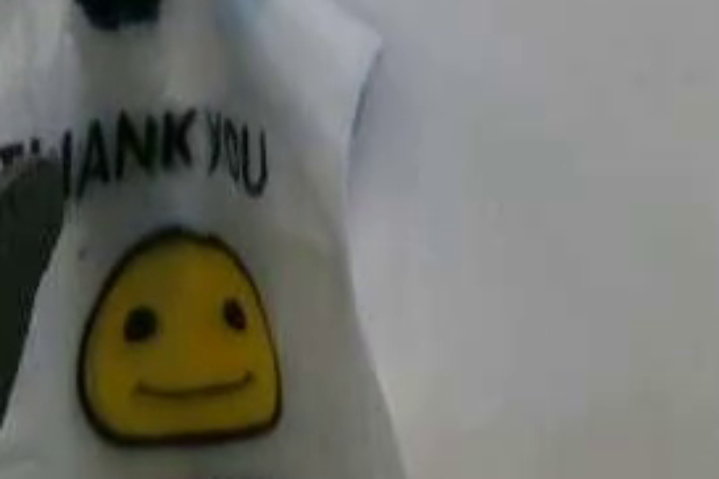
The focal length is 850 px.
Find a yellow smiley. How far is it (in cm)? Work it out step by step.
Pixel: (180, 369)
Endpoints: (79, 349), (267, 326)
Span in pixels = sqrt((267 - 79)**2 + (349 - 326)**2) = 189 px
Actual span ~ 9.1 cm
Depth = focal length * actual span / span in pixels = 850 * 9.1 / 189 = 40.9 cm
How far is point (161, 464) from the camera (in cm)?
43.6
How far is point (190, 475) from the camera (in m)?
0.44
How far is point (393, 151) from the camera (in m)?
0.41
